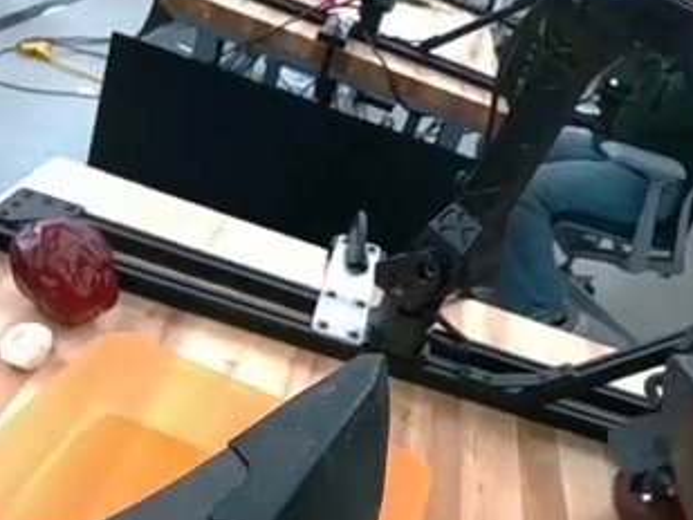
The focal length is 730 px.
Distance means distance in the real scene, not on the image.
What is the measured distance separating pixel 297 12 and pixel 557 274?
106.3 cm

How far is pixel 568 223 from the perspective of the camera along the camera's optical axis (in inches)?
82.88

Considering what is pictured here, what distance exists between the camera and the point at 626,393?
2.441 feet

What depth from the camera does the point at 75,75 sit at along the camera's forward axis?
10.099 ft

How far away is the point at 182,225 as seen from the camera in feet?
2.621

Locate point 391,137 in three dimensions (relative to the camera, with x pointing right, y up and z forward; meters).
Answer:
(0.103, 0.269, 1.610)

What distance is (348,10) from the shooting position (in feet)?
5.716

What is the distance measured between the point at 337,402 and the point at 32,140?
272.2 centimetres

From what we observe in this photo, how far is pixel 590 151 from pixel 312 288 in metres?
1.621

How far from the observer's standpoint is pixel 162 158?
173.3 cm

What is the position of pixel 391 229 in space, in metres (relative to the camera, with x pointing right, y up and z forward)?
(0.109, 0.070, 1.696)

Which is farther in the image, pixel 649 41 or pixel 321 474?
pixel 649 41

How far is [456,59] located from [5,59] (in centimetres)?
203.6

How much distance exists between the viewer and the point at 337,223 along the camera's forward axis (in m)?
1.725

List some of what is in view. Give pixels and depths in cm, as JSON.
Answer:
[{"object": "orange bin", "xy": [131, 449], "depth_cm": 53.9}, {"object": "loose garlic bulb", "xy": [28, 344], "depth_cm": 58.7}]

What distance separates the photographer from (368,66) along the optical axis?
5.220 ft

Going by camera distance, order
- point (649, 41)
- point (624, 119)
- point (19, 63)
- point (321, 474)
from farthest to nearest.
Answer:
1. point (19, 63)
2. point (624, 119)
3. point (649, 41)
4. point (321, 474)

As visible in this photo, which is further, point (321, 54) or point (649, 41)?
point (321, 54)
